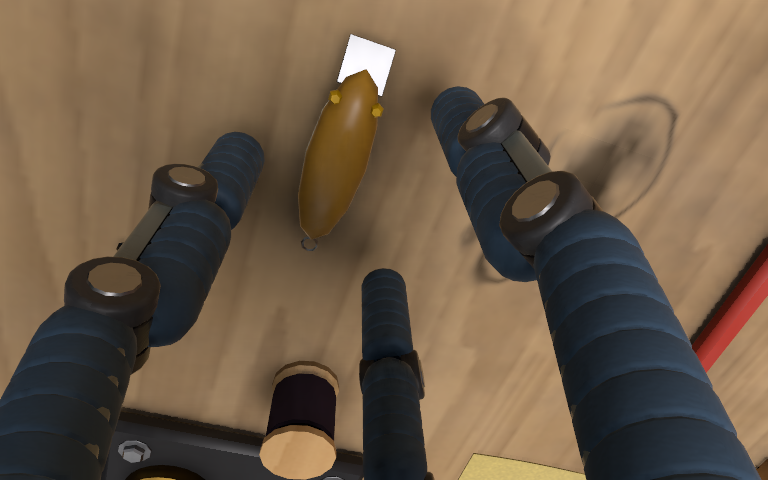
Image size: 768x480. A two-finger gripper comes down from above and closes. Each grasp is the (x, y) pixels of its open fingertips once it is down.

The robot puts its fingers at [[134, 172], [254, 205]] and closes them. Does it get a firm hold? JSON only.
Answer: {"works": false, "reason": "misses"}

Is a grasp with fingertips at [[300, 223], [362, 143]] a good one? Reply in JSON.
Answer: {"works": false, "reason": "too_narrow"}

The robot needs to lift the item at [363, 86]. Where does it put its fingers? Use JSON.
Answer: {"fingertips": [[276, 135], [393, 169]]}

